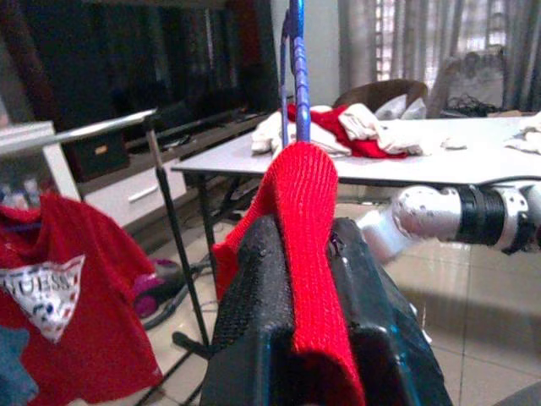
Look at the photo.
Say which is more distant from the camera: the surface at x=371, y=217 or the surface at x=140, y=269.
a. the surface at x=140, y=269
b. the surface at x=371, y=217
a. the surface at x=140, y=269
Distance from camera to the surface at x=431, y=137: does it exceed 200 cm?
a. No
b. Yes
a. No
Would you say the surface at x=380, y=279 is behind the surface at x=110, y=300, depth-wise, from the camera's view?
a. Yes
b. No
b. No
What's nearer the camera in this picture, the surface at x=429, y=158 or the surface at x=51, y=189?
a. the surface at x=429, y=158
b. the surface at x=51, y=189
a. the surface at x=429, y=158
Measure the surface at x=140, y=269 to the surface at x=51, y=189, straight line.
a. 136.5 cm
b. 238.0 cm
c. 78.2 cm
c. 78.2 cm
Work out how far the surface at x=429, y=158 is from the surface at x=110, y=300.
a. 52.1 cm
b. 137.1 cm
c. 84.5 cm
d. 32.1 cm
c. 84.5 cm
